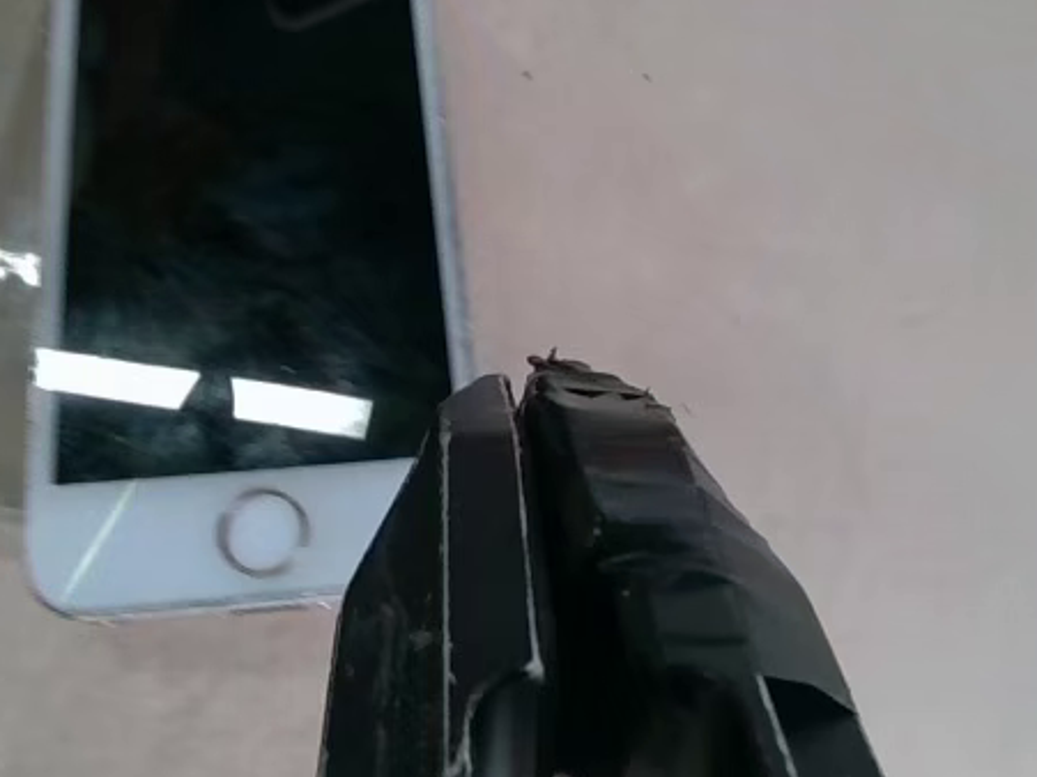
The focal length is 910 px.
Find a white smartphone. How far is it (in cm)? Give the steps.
Position in the image: (249, 348)
Edges: (44, 226), (454, 226)
Apparent span = 454 - 44 = 410 px
Real span: about 5.7 cm
Depth = focal length * real span / apparent span = 910 * 5.7 / 410 = 12.7 cm
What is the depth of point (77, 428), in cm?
11.6
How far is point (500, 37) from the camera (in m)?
0.166
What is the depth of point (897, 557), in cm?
14.9
